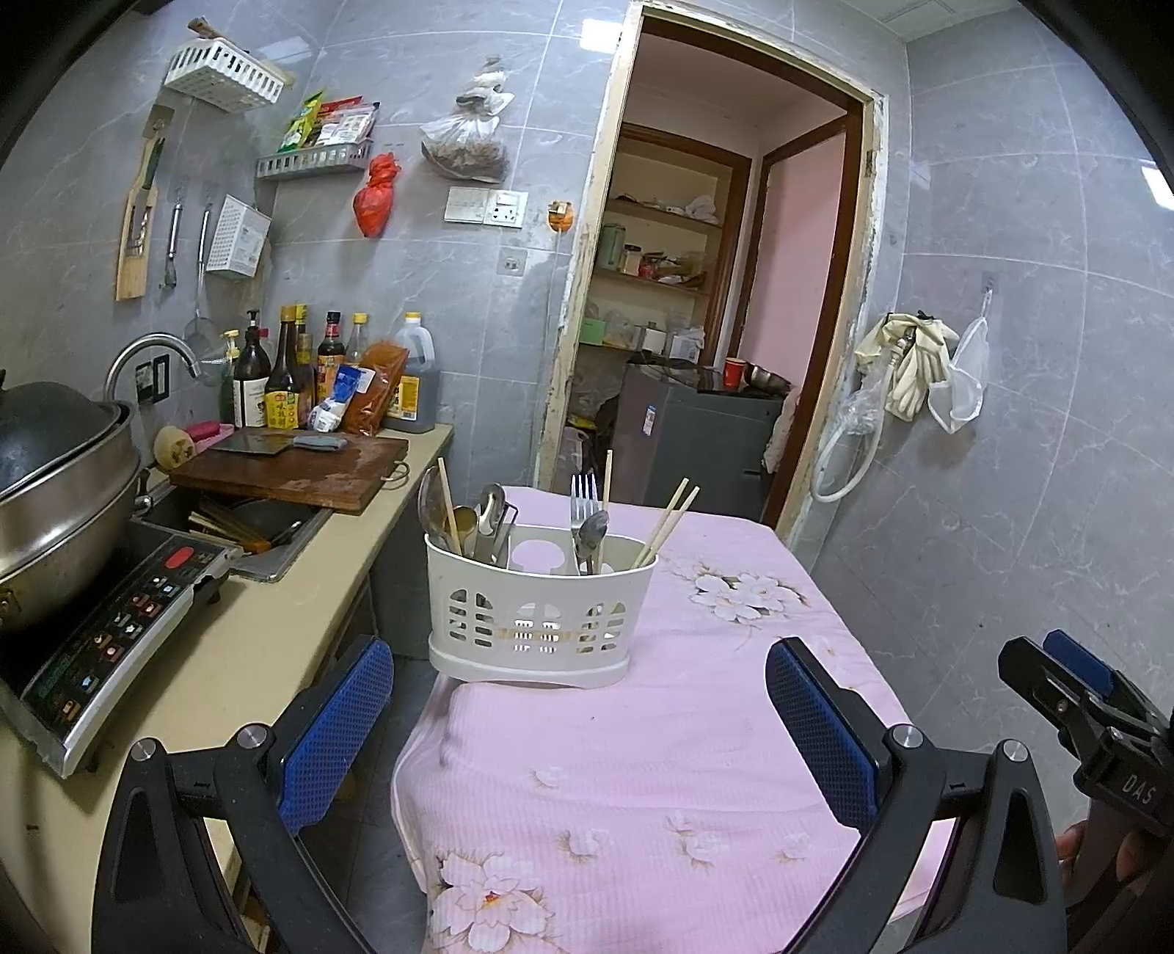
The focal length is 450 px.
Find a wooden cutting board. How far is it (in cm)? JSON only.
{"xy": [344, 478], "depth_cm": 59.3}
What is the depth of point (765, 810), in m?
0.271
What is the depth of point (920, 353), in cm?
77.0
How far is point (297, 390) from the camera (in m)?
0.753
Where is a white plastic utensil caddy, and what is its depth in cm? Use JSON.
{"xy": [503, 624], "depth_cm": 34.8}
